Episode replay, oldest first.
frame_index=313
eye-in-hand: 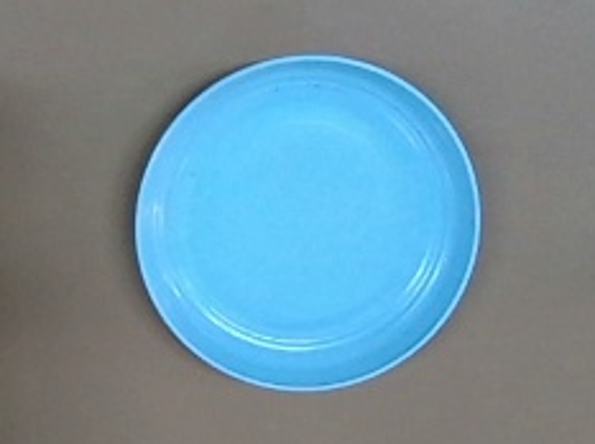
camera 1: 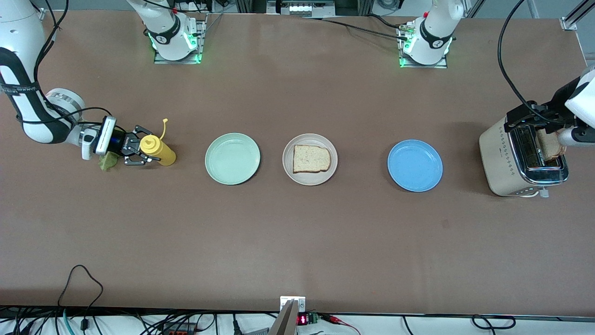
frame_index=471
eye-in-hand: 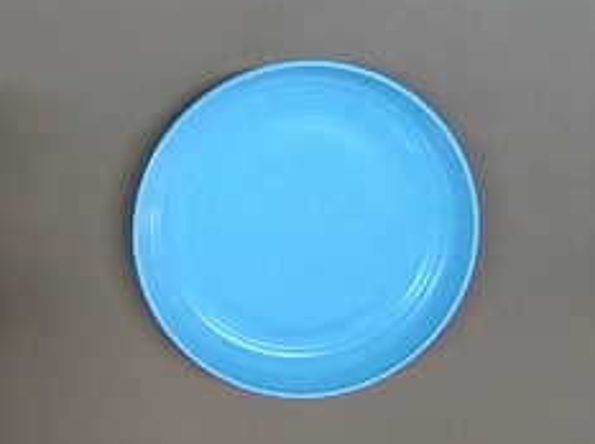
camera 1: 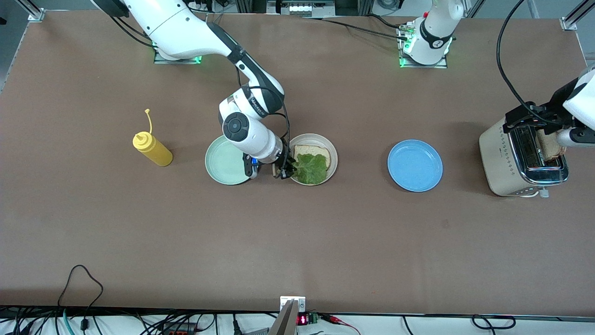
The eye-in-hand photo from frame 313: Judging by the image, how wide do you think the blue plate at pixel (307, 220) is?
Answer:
Probably around 20.1 cm.
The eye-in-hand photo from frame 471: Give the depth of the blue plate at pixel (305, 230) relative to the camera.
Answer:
That's 58.1 cm.
